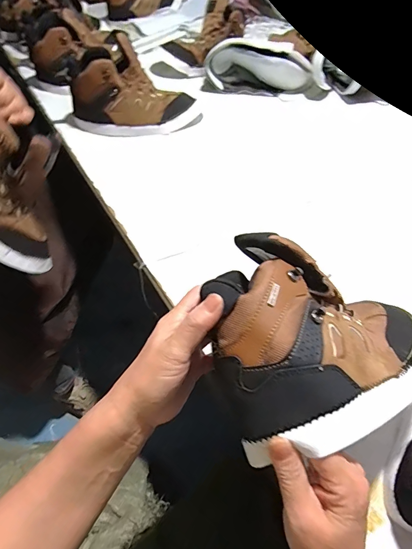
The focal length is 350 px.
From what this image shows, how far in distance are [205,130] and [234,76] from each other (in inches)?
9.09

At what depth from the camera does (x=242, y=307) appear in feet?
0.85

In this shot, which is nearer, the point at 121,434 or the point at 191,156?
the point at 121,434

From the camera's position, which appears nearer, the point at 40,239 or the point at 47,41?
the point at 40,239

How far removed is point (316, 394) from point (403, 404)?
72mm

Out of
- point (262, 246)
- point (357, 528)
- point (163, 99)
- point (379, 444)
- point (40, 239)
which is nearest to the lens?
point (357, 528)

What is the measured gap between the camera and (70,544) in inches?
10.97

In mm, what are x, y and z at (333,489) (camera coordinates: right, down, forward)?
(82, 138, 225)

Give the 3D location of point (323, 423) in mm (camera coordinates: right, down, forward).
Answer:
(78, 99, 234)

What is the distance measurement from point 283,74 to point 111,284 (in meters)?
0.70

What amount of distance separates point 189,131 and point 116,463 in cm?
70.5

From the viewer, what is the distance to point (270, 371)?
9.58 inches

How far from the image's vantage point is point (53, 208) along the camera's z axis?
0.96 meters

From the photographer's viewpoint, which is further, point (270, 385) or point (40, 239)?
point (40, 239)

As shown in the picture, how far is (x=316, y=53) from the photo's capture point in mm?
806

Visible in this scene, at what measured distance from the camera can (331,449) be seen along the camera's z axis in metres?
0.23

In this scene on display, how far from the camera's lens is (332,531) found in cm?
22.2

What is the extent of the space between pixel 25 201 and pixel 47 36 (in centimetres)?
49.5

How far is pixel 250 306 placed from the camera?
0.839ft

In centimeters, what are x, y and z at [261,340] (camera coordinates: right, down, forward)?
(3.9, 4.6, 24.7)

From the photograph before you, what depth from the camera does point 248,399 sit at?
0.25m

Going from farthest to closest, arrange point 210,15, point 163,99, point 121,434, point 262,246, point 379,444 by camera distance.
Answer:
point 210,15 > point 163,99 > point 379,444 > point 262,246 > point 121,434

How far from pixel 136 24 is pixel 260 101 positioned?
1.854 feet
